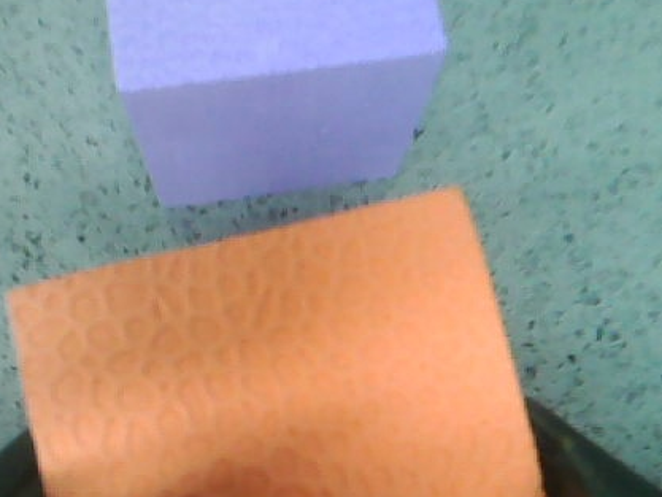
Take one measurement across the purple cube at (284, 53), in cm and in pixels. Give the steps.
True size ≈ 5.8 cm
Edge pixels: (114, 69), (445, 38)
Size in pixels = √((445 - 114)² + (69 - 38)²) = 332 px
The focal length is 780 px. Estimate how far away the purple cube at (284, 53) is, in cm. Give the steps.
Depth = focal length · true size / size in pixels = 780 · 5.8 / 332 = 13.6 cm
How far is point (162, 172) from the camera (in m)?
0.169
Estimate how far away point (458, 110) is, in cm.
20.0
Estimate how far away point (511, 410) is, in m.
0.093
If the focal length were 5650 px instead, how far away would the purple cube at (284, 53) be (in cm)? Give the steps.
Depth = focal length · true size / size in pixels = 5650 · 5.8 / 332 = 98.7 cm
